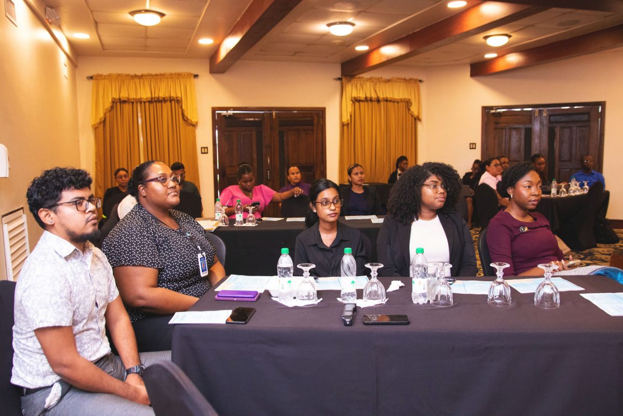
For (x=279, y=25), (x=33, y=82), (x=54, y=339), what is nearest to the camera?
(x=54, y=339)

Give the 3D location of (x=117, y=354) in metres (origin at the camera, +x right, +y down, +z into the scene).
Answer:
(-0.90, 0.68, 2.35)

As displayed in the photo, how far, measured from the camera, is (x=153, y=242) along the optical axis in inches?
105

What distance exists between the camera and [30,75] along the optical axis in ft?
16.4

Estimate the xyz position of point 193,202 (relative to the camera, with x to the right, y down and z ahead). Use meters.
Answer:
(-1.38, -0.07, 5.96)

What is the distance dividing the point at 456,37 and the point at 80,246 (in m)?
5.82

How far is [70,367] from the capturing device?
1819mm

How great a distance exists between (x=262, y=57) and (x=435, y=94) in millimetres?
3589

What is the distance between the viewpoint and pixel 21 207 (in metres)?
4.18

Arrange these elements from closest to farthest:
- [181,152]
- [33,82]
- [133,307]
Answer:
[133,307] → [33,82] → [181,152]

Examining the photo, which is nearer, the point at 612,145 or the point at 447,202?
the point at 447,202

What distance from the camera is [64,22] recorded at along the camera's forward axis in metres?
6.38

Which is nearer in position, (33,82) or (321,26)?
(33,82)

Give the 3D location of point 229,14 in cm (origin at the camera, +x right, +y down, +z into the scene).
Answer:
(-98, -232, 609)

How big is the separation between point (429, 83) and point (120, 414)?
9501mm

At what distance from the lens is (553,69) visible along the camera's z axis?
32.1 feet

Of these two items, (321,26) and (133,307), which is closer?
(133,307)

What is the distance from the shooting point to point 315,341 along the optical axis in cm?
196

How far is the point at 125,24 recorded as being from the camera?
657cm

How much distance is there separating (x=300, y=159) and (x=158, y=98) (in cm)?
280

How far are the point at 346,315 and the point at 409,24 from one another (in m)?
5.73

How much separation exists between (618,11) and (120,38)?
6.46 meters

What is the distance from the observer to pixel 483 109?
1007 cm
